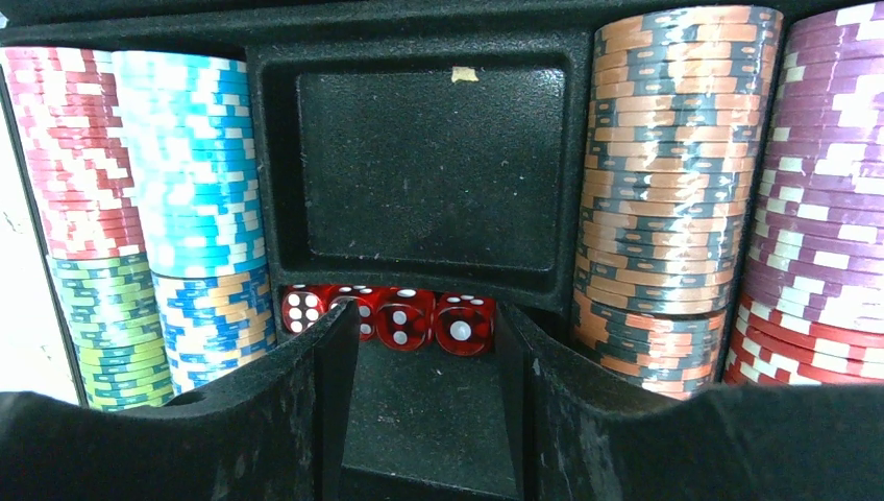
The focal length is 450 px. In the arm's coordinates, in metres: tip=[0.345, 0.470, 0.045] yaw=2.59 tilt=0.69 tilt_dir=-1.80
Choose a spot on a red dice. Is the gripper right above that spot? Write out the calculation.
Red dice: at (366, 294)
Spot straight below the gripper: (428, 310)
Gap right in the picture ≈ -0.022 m
Gap up in the picture ≈ 0.004 m
Picture right, in the arm's axes = (cos(yaw), sin(yaw)) = (cos(2.59), sin(2.59)) = (-0.852, 0.524)
Picture up, in the arm's axes = (-sin(yaw), cos(yaw)) = (-0.524, -0.852)
Move = gap right * picture right + gap up * picture up = -0.022 * (-0.852, 0.524) + 0.004 * (-0.524, -0.852) = (0.017, -0.015) m
New position = tip + move = (0.345, 0.470) + (0.017, -0.015) = (0.362, 0.455) m
Distance to move = sqrt(0.017^2 + (-0.015)^2) = 0.023 m
Lined up (within 0.02 m)? 0.023 >= 0.02, so no
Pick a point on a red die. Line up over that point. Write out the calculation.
Red die: at (465, 312)
Spot straight below the gripper: (428, 310)
Gap right in the picture ≈ 0.013 m
Gap up in the picture ≈ 0.001 m
Picture right, in the arm's axes = (cos(yaw), sin(yaw)) = (cos(2.59), sin(2.59)) = (-0.852, 0.524)
Picture up, in the arm's axes = (-sin(yaw), cos(yaw)) = (-0.524, -0.852)
Move = gap right * picture right + gap up * picture up = 0.013 * (-0.852, 0.524) + 0.001 * (-0.524, -0.852) = (-0.012, 0.006) m
New position = tip + move = (0.345, 0.470) + (-0.012, 0.006) = (0.333, 0.476) m
Distance to move = sqrt((-0.012)^2 + 0.006^2) = 0.013 m
Already lined up (within 0.02 m)? 0.013 < 0.02, so yes
